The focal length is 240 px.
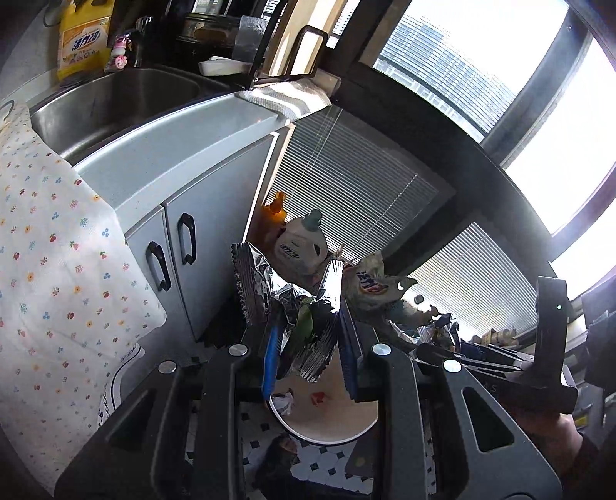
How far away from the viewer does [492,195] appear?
0.463m

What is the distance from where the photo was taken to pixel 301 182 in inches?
28.19

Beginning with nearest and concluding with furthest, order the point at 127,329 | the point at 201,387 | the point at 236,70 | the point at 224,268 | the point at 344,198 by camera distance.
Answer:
1. the point at 201,387
2. the point at 127,329
3. the point at 236,70
4. the point at 224,268
5. the point at 344,198

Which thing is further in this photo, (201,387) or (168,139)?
(168,139)

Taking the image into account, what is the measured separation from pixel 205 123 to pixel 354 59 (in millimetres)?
387

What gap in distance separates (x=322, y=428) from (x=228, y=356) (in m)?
0.462

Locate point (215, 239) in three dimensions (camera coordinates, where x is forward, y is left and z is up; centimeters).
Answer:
(44.1, 18.1, 1.3)

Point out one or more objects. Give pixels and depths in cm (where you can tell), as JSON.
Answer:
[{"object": "steel sink", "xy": [116, 104]}, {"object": "crumpled silver foil wrapper", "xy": [293, 300], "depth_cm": 12.2}, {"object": "floral cloth", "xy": [50, 246]}, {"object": "white round trash bin", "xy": [327, 427], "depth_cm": 38.0}]

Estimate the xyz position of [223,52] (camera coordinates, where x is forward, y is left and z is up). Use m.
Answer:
(0.309, 0.157, 0.361)

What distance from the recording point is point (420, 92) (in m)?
0.426

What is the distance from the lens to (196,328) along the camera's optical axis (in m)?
0.705

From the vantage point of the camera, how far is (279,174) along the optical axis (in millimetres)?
730

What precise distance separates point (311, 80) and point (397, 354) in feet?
1.849

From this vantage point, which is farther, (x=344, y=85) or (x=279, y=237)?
(x=279, y=237)

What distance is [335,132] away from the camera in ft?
1.874

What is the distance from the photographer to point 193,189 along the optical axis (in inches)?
10.58

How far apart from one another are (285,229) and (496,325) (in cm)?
96.1

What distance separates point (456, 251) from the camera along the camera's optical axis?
635 mm
